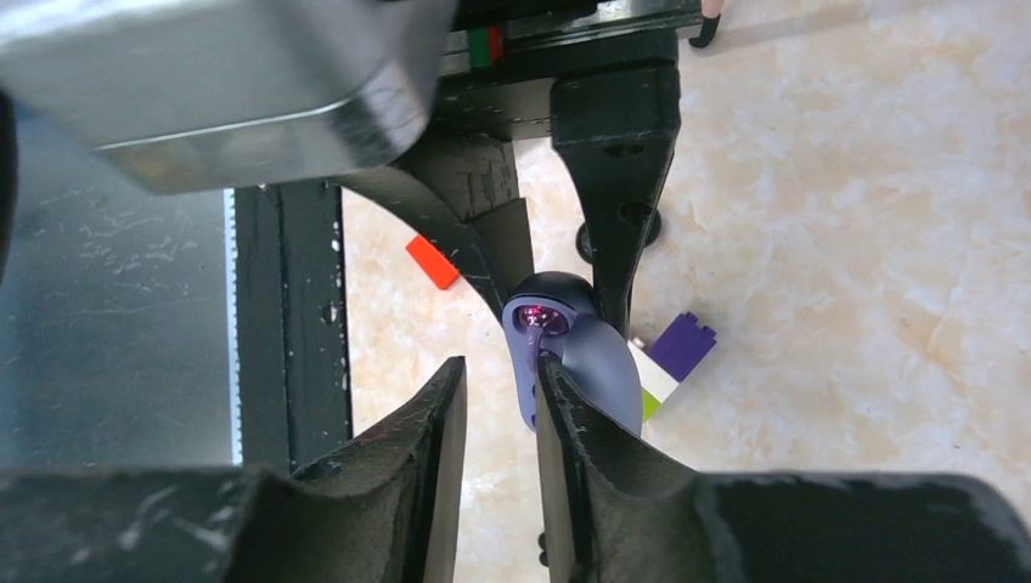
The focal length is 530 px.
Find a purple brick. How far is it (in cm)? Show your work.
Position in the image: (685, 343)
Endpoints: (662, 368), (699, 326)
Apparent span = sqrt((699 - 662)^2 + (368 - 326)^2) = 56 px
Real span ≈ 3.9 cm
Distance from the camera = focal length * real span / apparent span = 530 * 3.9 / 56 = 36.9 cm
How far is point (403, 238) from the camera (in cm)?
46.9
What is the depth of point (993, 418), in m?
0.342
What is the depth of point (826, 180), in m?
0.377
